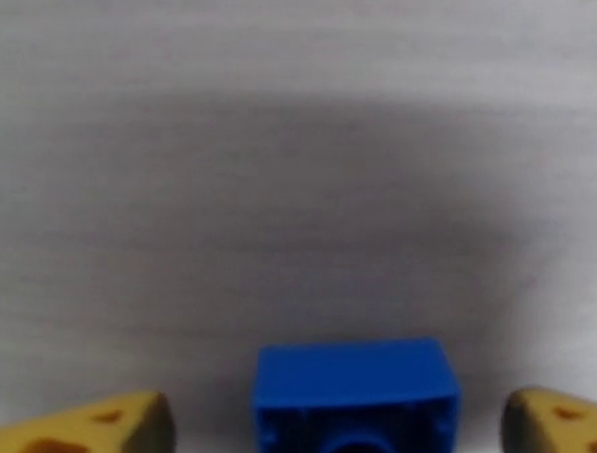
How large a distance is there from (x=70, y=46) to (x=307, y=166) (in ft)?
0.156

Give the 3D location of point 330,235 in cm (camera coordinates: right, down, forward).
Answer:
(0.6, 0.1, 9.9)

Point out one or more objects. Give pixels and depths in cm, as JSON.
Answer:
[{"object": "blue lego", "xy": [356, 438], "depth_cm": 8.4}]

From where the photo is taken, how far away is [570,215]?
0.319 ft

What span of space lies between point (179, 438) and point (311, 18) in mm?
89

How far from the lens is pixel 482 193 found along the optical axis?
96mm

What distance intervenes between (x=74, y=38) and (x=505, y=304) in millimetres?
94

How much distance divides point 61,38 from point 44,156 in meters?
0.022

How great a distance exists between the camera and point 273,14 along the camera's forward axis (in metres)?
0.088

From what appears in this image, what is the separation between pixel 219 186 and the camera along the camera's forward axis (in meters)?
0.096

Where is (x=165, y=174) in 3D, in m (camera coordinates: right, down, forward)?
(-0.023, -0.009, 0.096)

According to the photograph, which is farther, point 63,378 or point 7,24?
point 63,378

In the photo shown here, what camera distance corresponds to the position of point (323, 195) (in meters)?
0.096

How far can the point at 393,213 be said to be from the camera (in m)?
0.097

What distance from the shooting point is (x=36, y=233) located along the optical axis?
0.327 ft

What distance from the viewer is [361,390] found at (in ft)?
0.271
